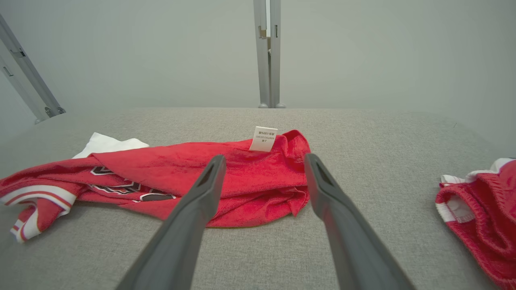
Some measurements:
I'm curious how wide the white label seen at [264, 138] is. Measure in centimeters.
That'd be about 2.5 cm.
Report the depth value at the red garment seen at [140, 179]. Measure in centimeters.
It's about 23.2 cm away.
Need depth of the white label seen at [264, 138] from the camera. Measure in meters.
0.223 m from the camera.
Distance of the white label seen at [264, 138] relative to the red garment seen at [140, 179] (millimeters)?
Estimated: 153 mm.
